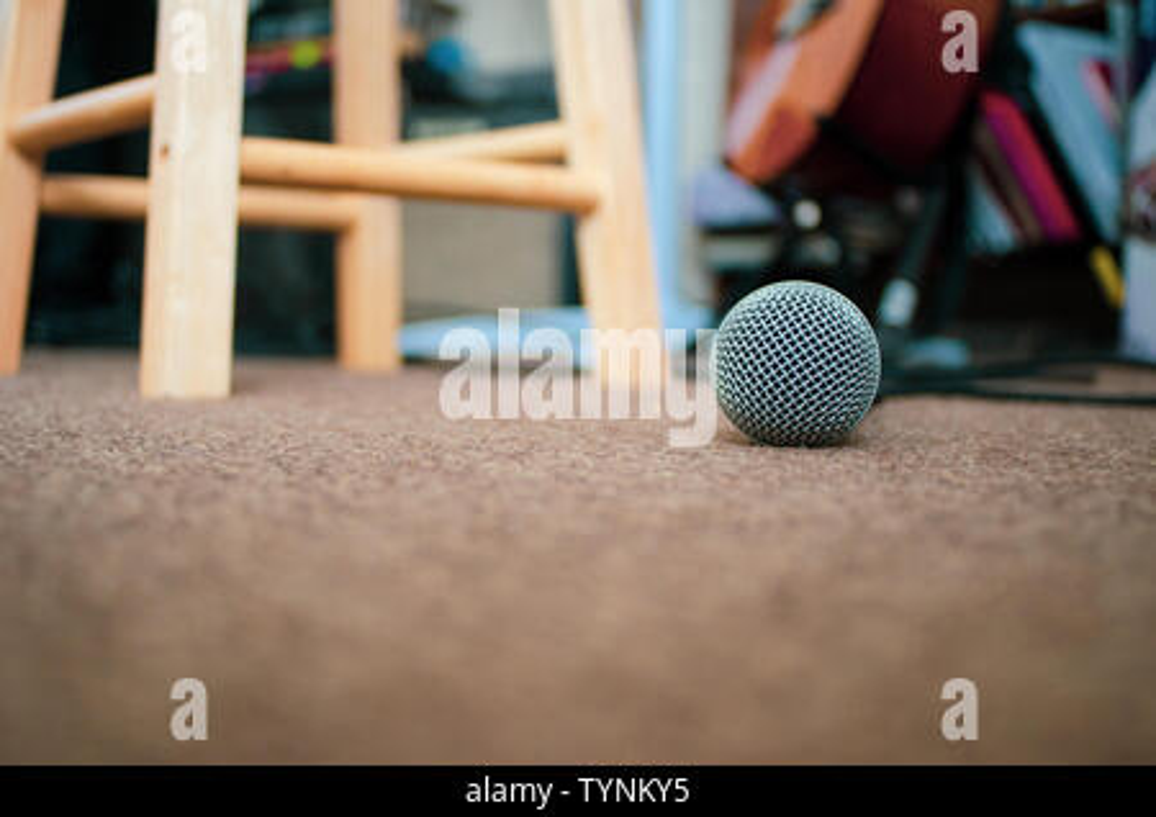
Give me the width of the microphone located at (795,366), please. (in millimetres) Looks like 51 mm.
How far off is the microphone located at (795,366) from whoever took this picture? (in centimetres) The depth is 39.2 cm.
